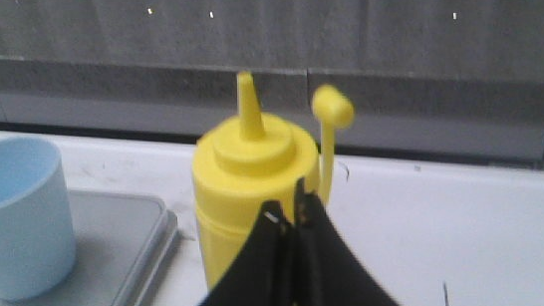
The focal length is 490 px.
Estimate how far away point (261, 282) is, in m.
0.08
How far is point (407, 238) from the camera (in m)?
0.40
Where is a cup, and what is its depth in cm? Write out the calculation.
Position in the image: (21, 240)
Opposite edges: (21, 138), (21, 299)
Span in pixels = 299 - 138 = 161 px
Actual span: about 10.3 cm
Distance = focal length * actual span / span in pixels = 490 * 10.3 / 161 = 31.3 cm
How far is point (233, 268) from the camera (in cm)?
8.3
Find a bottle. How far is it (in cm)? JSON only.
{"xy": [251, 160], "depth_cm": 21.4}
